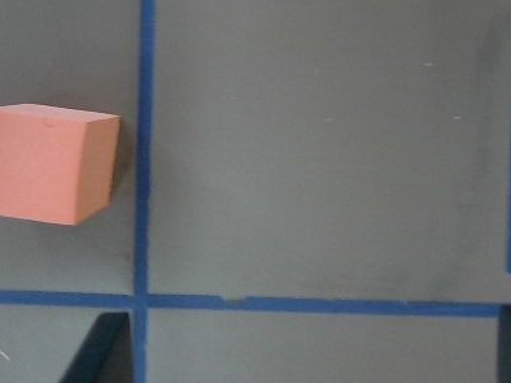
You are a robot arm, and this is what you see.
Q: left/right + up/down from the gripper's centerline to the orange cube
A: Left 0.137 m / up 0.009 m.
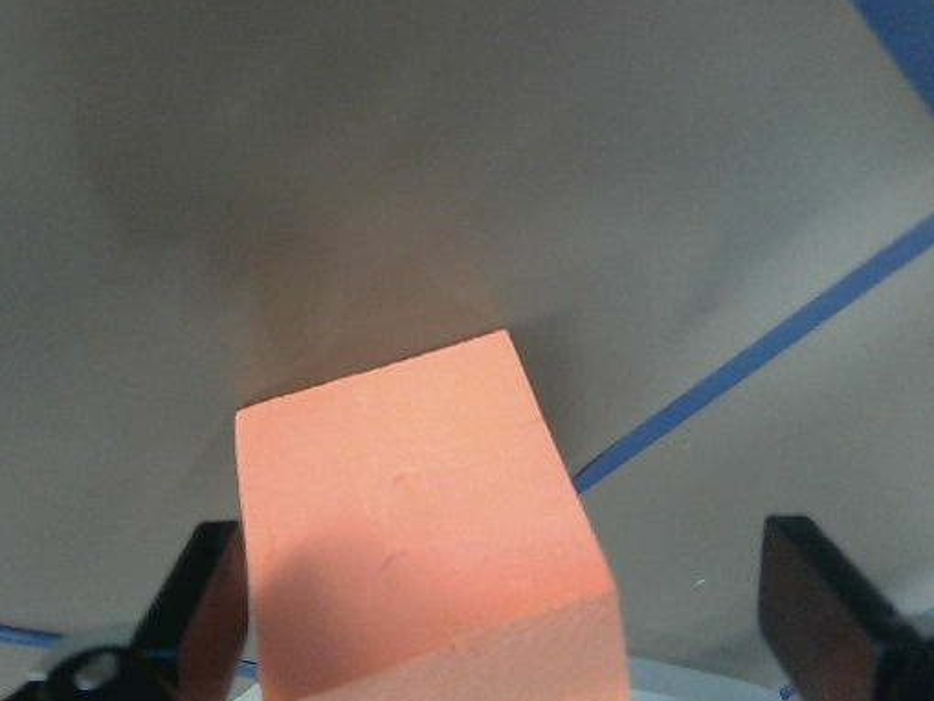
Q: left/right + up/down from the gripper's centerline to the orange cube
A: Left 0.012 m / down 0.005 m.
